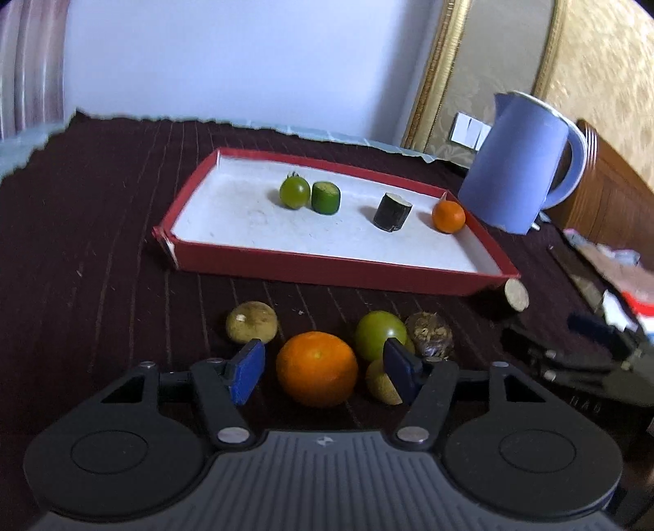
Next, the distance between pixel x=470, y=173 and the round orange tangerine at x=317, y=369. 467 mm
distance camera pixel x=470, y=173 468 mm
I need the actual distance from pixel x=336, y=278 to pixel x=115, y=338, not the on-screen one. 162 mm
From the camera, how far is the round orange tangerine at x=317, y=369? 145 mm
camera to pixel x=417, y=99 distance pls 708 mm
